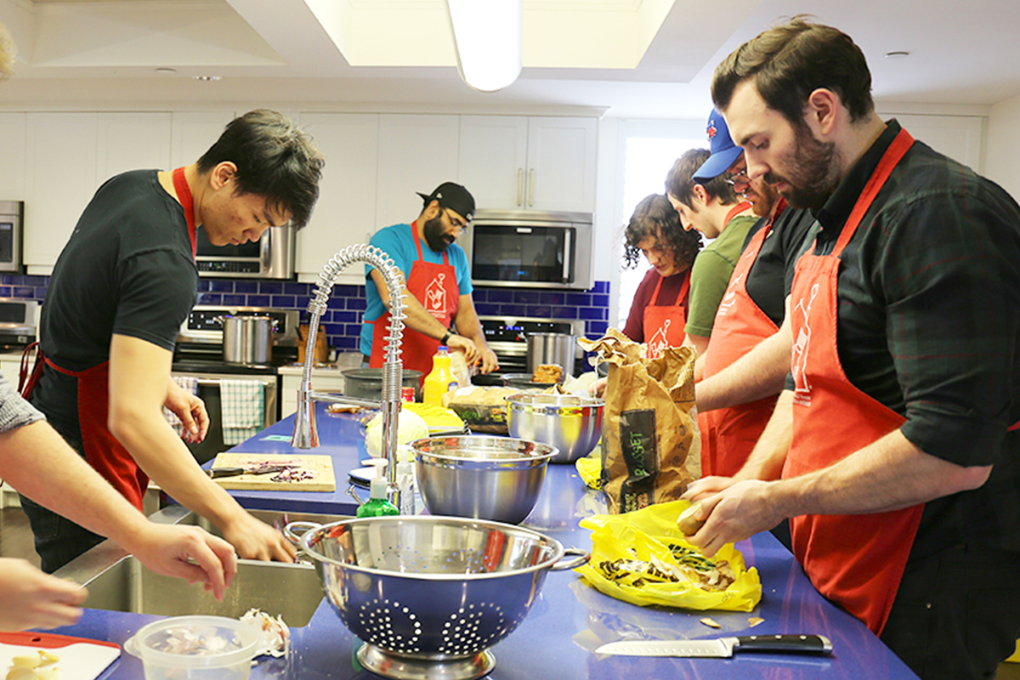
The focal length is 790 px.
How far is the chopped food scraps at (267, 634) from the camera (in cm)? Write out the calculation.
Edge pixels: (239, 620), (282, 620)
Physical size ≈ 5.1 cm
Size in pixels = 282 − 239 = 43 px
Distance = focal length × physical size / size in pixels = 790 × 5.1 / 43 = 93.7 cm
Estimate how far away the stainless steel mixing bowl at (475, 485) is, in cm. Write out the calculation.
Edge pixels: (411, 450), (547, 466)
Physical size ≈ 23.5 cm
Size in pixels = √((547 − 411)² + (466 − 450)²) = 137 px
Distance = focal length × physical size / size in pixels = 790 × 23.5 / 137 = 135.5 cm
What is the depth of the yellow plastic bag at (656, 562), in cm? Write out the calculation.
Edge pixels: (575, 569), (760, 584)
Physical size ≈ 28.1 cm
Size in pixels = √((760 − 575)² + (584 − 569)²) = 186 px
Distance = focal length × physical size / size in pixels = 790 × 28.1 / 186 = 119.3 cm
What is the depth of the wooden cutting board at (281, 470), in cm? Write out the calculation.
Edge pixels: (210, 469), (334, 471)
Physical size ≈ 27.7 cm
Size in pixels = √((334 − 210)² + (471 − 469)²) = 124 px
Distance = focal length × physical size / size in pixels = 790 × 27.7 / 124 = 176.5 cm
